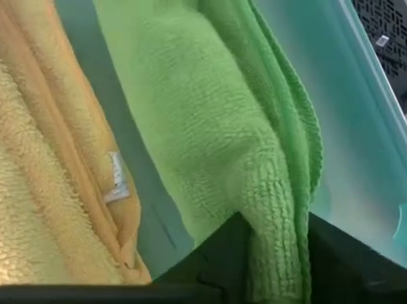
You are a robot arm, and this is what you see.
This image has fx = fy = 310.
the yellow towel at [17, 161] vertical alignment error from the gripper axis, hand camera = Up by 0.6 inches
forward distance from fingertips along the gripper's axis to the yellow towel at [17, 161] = 0.8 inches
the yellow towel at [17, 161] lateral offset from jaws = Left by 4.0 inches
